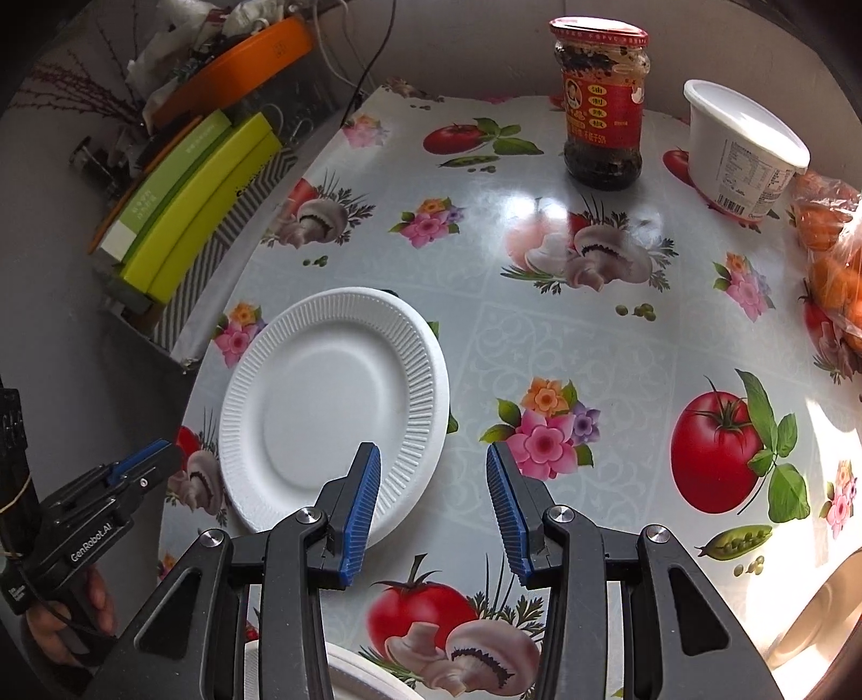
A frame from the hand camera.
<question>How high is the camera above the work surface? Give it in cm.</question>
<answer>roughly 17.1 centimeters</answer>
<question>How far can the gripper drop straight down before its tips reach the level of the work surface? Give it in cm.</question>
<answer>roughly 4.4 centimeters</answer>
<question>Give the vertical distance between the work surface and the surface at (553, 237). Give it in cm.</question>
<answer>roughly 0.0 centimeters</answer>
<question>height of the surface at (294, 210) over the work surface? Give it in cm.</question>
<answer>roughly 2.8 centimeters</answer>
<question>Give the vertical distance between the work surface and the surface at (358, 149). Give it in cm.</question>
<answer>roughly 2.1 centimeters</answer>
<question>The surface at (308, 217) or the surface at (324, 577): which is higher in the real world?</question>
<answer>the surface at (324, 577)</answer>
